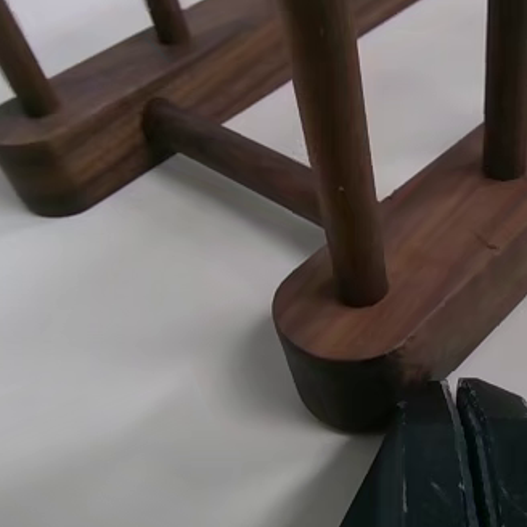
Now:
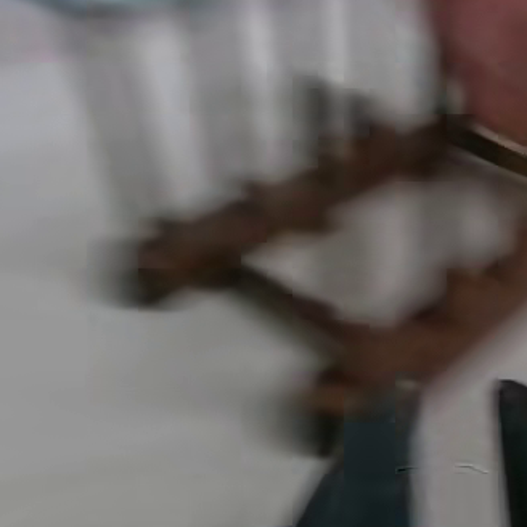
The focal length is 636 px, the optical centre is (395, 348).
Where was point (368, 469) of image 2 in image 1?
on the gripper
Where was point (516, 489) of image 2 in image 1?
on the gripper
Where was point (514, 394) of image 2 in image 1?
on the gripper
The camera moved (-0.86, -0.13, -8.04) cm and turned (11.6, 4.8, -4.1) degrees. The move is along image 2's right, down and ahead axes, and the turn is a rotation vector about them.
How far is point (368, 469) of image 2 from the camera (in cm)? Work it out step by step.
Same point in image 1: it moves with the camera, so can't triangulate
Depth ≈ 7.4 cm
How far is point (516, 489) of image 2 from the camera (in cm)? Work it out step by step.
Same point in image 1: it moves with the camera, so can't triangulate
Depth ≈ 7.5 cm
